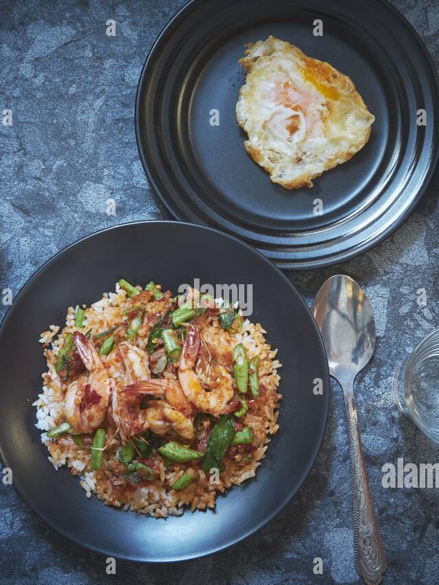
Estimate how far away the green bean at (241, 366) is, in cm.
39.7
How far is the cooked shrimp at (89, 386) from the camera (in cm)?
37.7
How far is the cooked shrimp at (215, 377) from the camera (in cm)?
37.6
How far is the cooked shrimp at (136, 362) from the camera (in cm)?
37.6
